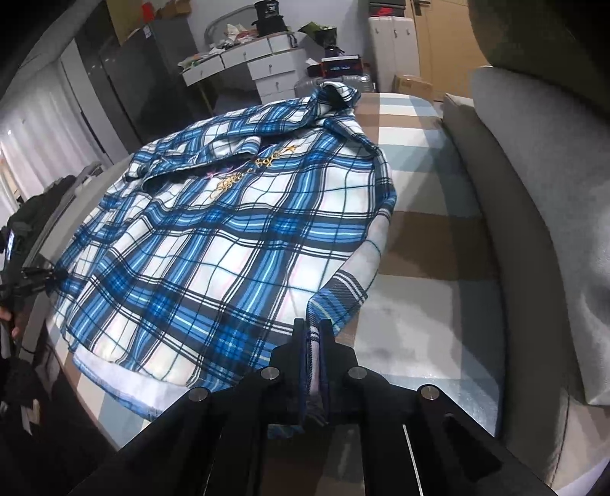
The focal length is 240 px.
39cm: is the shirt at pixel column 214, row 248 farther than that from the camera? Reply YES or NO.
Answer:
NO
